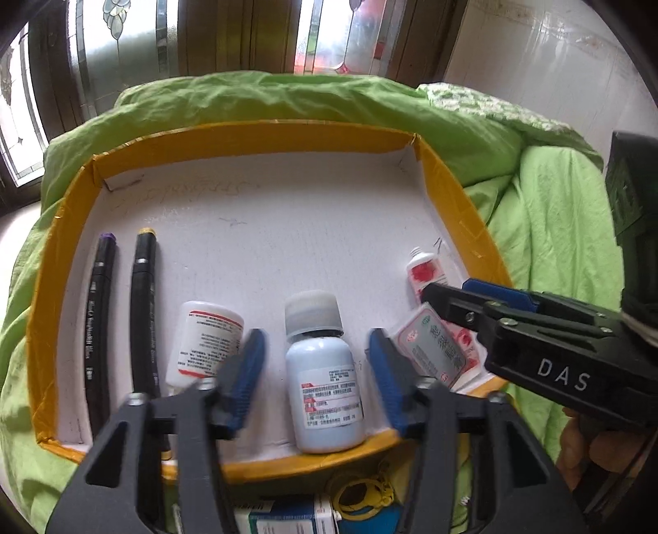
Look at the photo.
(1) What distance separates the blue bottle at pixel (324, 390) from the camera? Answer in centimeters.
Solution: approximately 10.1 cm
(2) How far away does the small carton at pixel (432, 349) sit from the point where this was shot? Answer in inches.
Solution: approximately 4.4 in
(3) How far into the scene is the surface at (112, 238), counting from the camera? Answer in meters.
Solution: approximately 0.142 m
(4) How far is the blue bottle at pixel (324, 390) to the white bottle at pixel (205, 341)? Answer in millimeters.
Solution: approximately 56 mm
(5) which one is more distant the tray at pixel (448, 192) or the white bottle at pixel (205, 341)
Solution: the tray
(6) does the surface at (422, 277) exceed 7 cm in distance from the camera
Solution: yes
